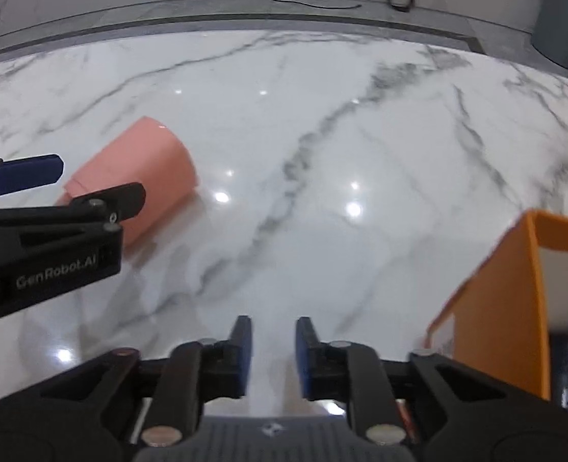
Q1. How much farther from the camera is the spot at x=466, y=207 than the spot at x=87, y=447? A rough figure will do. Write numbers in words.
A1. Two hundred millimetres

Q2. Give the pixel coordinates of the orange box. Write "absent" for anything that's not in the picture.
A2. x=536, y=290

